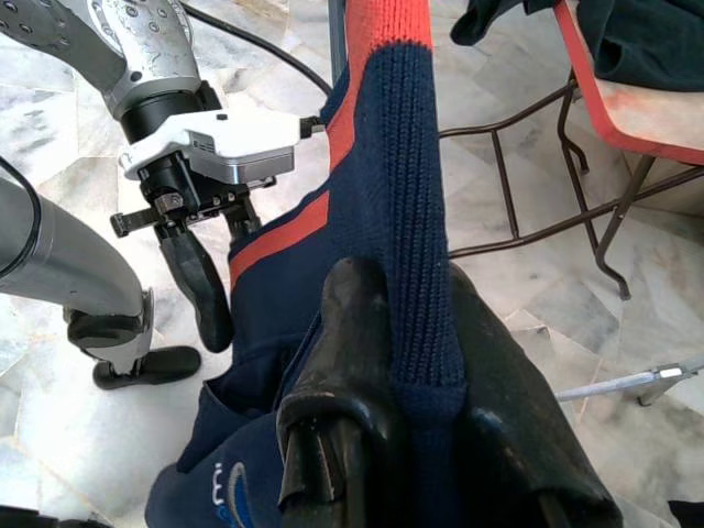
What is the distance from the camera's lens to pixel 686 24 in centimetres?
48.9

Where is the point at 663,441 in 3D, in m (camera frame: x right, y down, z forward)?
(0.729, 0.431, 1.030)

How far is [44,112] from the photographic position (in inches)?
40.52

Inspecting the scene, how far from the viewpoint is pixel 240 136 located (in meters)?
0.197

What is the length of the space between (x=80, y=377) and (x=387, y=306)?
3.045 ft

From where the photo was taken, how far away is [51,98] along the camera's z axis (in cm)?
104.8

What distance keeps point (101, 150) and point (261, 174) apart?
99.5cm

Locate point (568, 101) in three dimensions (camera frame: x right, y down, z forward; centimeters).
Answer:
(54.2, -39.2, 110.6)

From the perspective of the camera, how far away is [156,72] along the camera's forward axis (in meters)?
0.248

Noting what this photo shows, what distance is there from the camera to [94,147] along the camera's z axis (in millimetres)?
1020

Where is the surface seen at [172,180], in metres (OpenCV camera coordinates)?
(-0.097, -0.041, 0.236)

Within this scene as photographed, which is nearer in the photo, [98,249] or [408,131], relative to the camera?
[408,131]

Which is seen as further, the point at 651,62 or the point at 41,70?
the point at 41,70

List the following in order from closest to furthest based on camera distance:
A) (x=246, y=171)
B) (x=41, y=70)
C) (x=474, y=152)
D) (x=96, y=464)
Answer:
(x=246, y=171) < (x=96, y=464) < (x=41, y=70) < (x=474, y=152)

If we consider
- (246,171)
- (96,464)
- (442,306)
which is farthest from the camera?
(96,464)

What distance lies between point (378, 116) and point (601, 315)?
1275mm

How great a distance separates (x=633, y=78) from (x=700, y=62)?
9.5 cm

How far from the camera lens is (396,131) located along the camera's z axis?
2.51 inches

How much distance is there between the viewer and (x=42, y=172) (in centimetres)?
96.7

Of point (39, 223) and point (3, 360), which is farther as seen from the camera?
point (3, 360)

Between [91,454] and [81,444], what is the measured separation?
2.5 centimetres

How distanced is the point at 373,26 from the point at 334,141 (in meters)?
0.051

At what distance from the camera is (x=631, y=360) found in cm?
111.2
